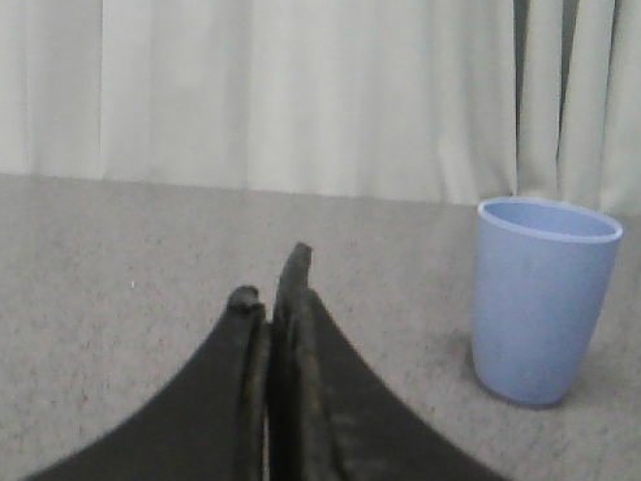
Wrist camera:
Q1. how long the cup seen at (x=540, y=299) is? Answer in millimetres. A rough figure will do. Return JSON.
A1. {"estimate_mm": 125}

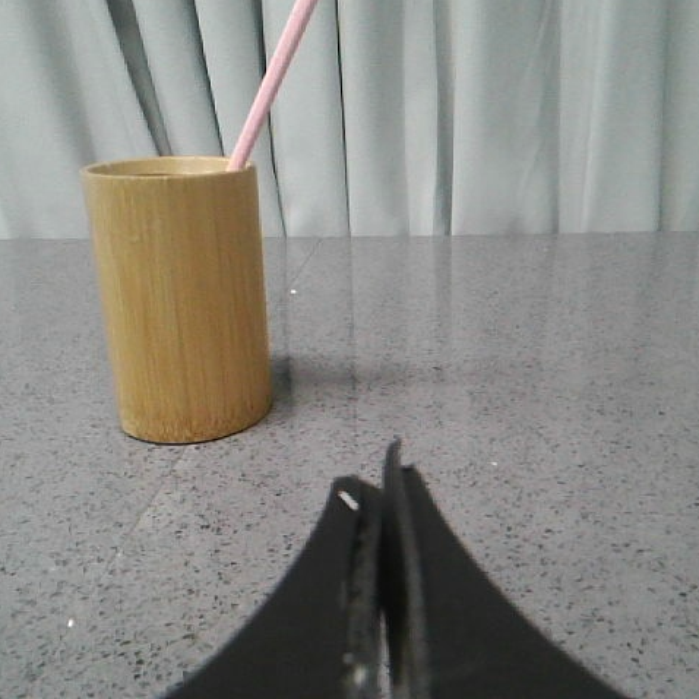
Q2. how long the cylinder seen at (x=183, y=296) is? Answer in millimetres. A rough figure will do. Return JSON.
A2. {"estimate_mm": 151}

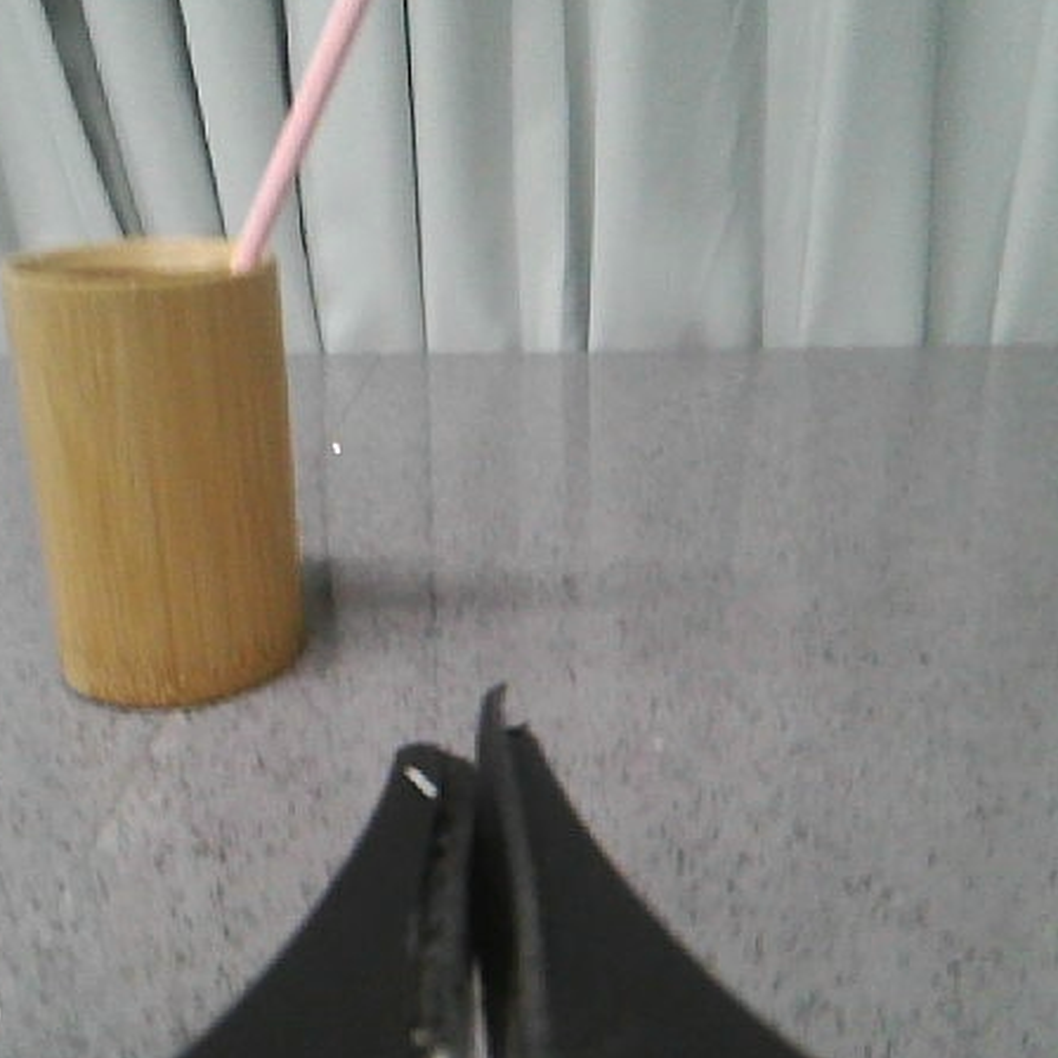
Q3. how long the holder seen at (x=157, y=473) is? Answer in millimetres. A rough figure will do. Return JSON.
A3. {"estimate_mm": 152}

